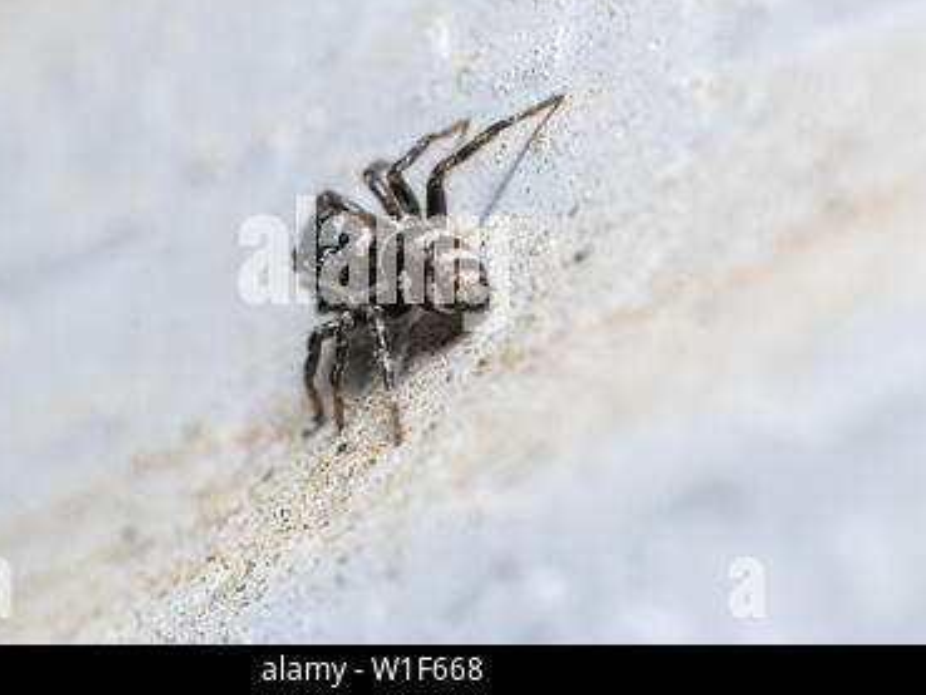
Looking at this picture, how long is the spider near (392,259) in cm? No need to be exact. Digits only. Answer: 1
